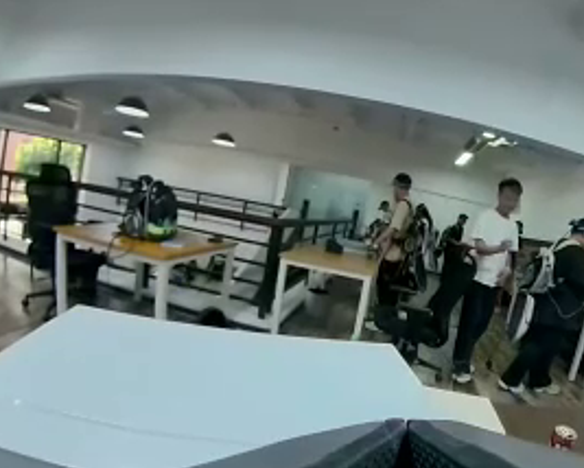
**Question:** Is it the point at column 541, row 357 or the point at column 493, row 165 that's closer to the camera?
**Answer:** point at column 541, row 357

**Question:** Relative to the camera, is the point at column 567, row 171 farther off than the point at column 491, row 270? Reply YES or NO.
**Answer:** YES

**Question:** please estimate depth for the point at column 392, row 291
I need it in cm. Digits only.
**Answer:** 273

**Question:** Is the point at column 305, row 254 less than 400 centimetres away from where the picture was taken? Reply YES or NO.
**Answer:** YES

**Question:** How far is the point at column 491, row 270 away from the point at column 305, row 254? I need it in cm. Digits only.
**Answer:** 158

